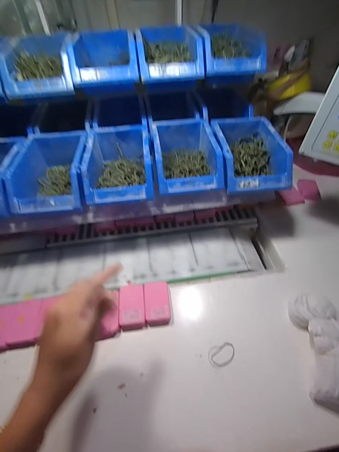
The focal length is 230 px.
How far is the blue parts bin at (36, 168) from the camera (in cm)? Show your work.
Edge pixels: (45, 133), (45, 214)
Real span ≈ 16.2 cm
Span in the image = 214 − 133 = 81 px
Depth = focal length × real span ÷ span in the image = 230 × 16.2 ÷ 81 = 46.0 cm
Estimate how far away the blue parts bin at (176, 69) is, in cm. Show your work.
Edge pixels: (138, 58), (203, 58)
Real span ≈ 13.7 cm
Span in the image = 203 − 138 = 65 px
Depth = focal length × real span ÷ span in the image = 230 × 13.7 ÷ 65 = 48.5 cm
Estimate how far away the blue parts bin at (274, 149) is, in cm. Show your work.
Edge pixels: (223, 155), (293, 155)
Real span ≈ 14.4 cm
Span in the image = 293 − 223 = 70 px
Depth = focal length × real span ÷ span in the image = 230 × 14.4 ÷ 70 = 47.3 cm
